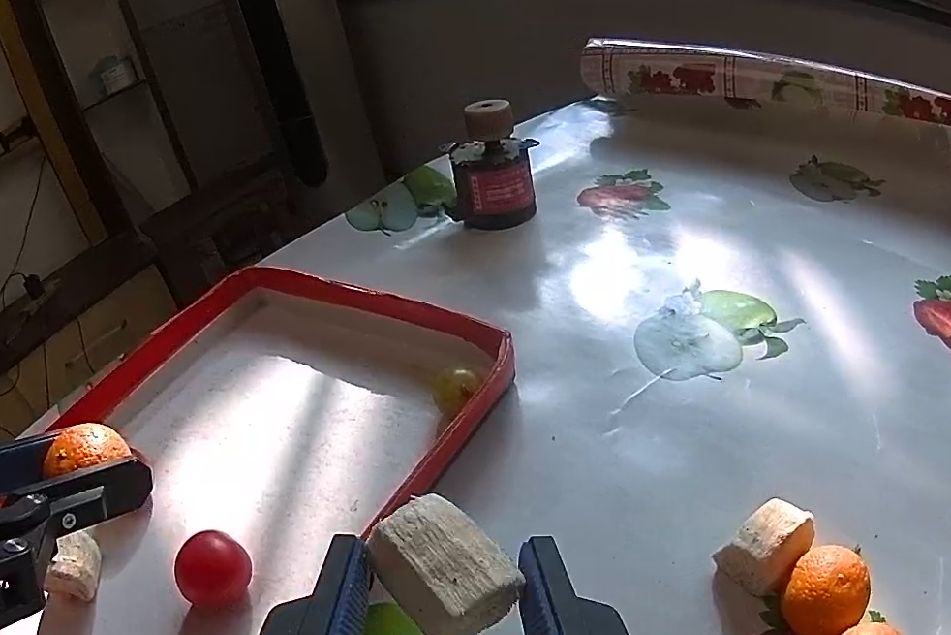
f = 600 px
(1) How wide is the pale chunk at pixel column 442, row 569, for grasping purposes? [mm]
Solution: 31 mm
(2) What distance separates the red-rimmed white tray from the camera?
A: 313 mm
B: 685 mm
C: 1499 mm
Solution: A
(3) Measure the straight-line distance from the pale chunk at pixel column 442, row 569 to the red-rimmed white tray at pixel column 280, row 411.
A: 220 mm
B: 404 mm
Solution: A
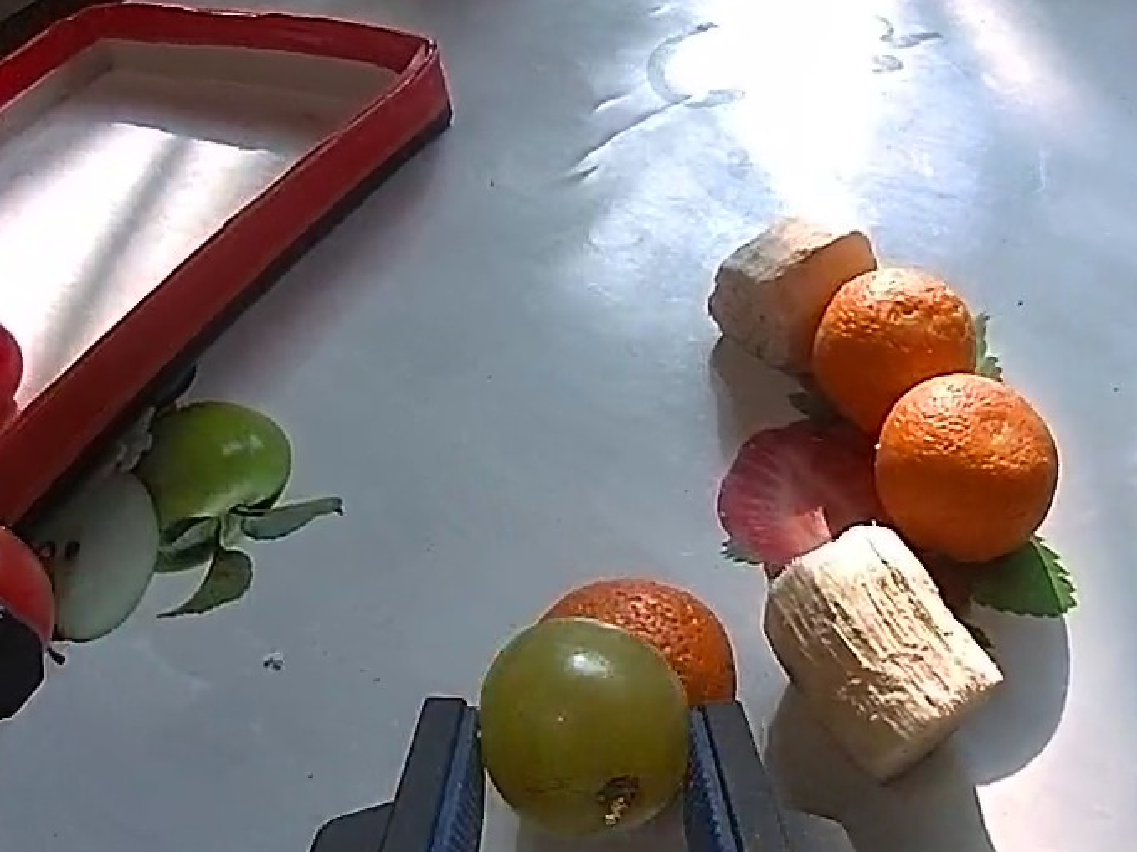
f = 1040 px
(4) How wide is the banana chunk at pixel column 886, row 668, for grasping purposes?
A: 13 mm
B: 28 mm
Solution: B
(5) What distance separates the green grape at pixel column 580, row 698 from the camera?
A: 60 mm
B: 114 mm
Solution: B
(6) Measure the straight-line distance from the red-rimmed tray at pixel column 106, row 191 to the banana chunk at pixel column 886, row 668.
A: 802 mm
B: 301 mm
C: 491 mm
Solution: B
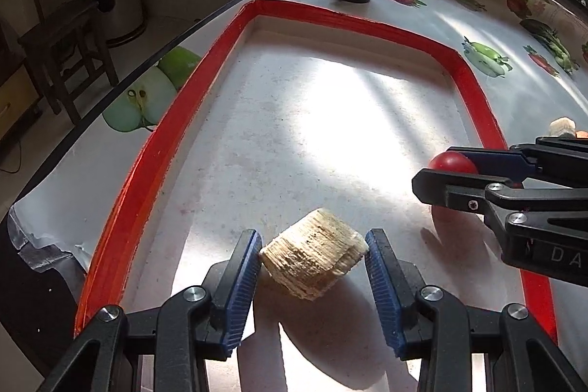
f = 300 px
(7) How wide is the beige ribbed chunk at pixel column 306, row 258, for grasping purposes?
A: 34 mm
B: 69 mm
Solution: A
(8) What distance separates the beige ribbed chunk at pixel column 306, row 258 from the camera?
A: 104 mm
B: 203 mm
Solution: A
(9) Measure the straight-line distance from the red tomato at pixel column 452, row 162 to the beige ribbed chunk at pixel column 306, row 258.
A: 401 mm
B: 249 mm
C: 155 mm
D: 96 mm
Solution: D
